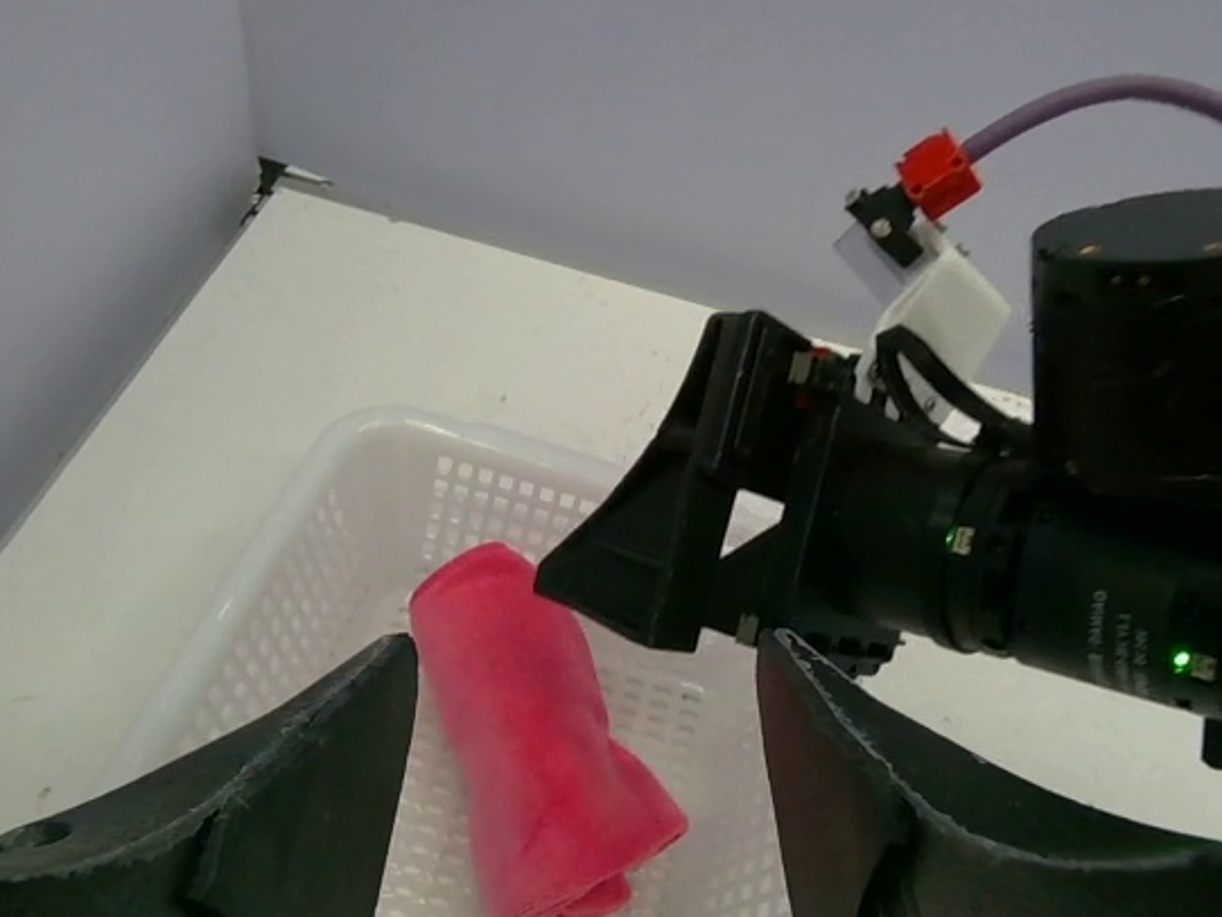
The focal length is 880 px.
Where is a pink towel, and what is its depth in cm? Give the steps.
Position in the image: (570, 814)
Endpoints: (438, 573), (608, 912)
Apparent size = √((608 − 438)² + (912 − 573)²) = 379 px
True size ≈ 16.2 cm
Distance from the camera = focal length × true size / apparent size = 880 × 16.2 / 379 = 37.6 cm
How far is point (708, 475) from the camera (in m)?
0.25
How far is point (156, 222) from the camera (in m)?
0.58
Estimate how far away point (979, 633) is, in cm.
22.8
